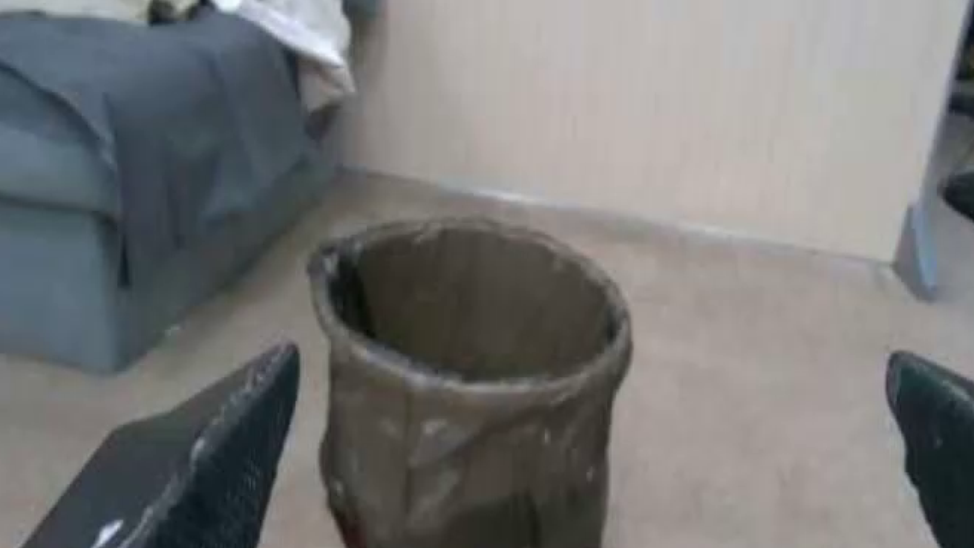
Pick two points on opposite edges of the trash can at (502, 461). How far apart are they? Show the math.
Physical size ≈ 21.6 cm
Endpoints: (323, 473), (606, 455)
Size in the image = sqrt((606 - 323)^2 + (473 - 455)^2) = 284 px
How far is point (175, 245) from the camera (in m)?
0.917
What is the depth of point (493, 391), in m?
0.464
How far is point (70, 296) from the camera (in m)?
0.857
